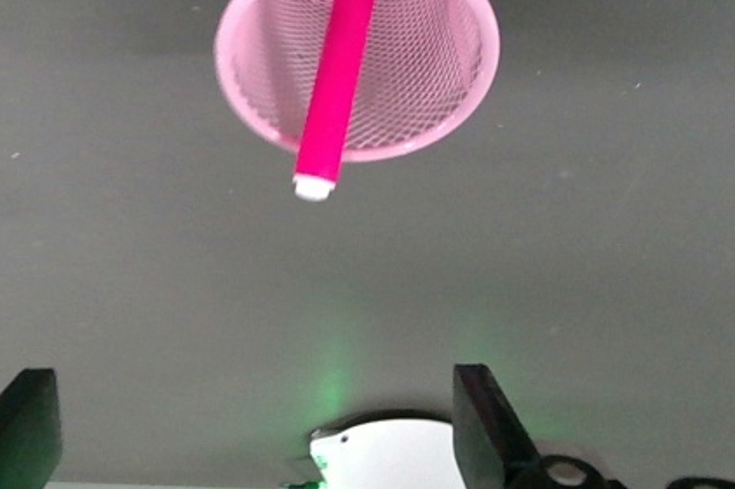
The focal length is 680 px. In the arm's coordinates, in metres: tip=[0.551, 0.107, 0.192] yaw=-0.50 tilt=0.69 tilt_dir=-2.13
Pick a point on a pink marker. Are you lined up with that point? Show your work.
Pink marker: at (317, 173)
Where the gripper would land if it went straight down: (288, 78)
Gap right in the image ≈ 0.012 m
Gap up in the image ≈ -0.004 m
Image right, in the arm's axes = (cos(yaw), sin(yaw)) = (cos(-0.50), sin(-0.50)) = (0.878, -0.479)
Image up, in the arm's axes = (-sin(yaw), cos(yaw)) = (0.479, 0.878)
Move = gap right × image right + gap up × image up = 0.012 × (0.878, -0.479) + (-0.004) × (0.479, 0.878) = (0.009, -0.009) m
Target = tip + move = (0.551, 0.107) + (0.009, -0.009) = (0.560, 0.098) m
Distance to move = √(0.009² + (-0.009)²) = 0.013 m
Lined up (within 0.02 m)? 0.013 < 0.02, so yes
